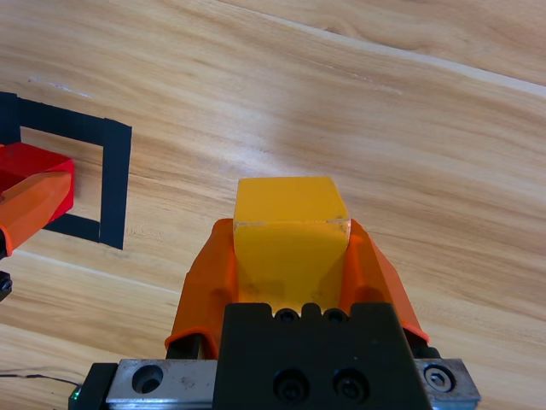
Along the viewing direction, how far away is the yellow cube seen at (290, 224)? The depth is 11.3 cm.
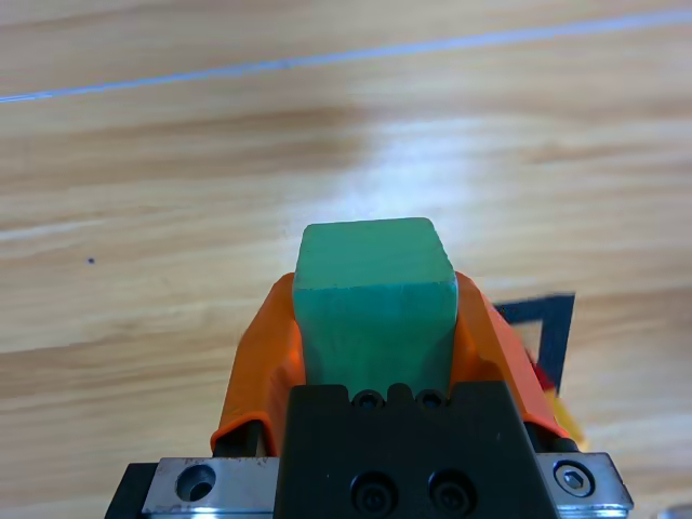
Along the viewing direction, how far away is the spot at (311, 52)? The depth is 20.4 cm.
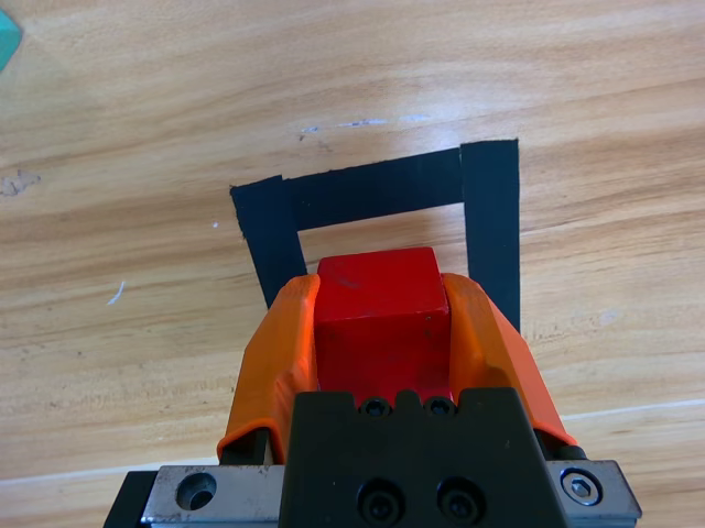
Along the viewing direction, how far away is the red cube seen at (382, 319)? The depth is 11.9 cm.
